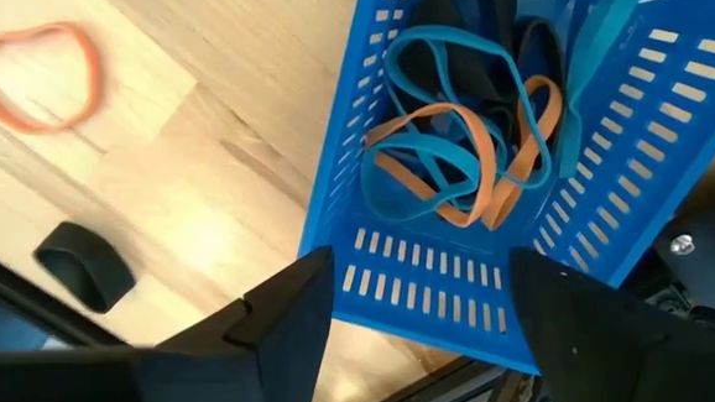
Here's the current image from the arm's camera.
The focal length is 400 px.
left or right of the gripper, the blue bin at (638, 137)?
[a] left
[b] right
[b]
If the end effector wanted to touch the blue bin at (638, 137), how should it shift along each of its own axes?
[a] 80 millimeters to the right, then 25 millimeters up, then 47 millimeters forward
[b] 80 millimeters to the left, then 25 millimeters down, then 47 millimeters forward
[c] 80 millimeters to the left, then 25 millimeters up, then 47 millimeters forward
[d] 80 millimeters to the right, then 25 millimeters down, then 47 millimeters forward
[a]
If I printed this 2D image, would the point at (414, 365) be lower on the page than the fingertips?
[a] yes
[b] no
[a]
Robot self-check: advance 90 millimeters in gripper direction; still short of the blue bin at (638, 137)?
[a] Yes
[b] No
[b]
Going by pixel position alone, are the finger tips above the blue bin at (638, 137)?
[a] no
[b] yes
[a]
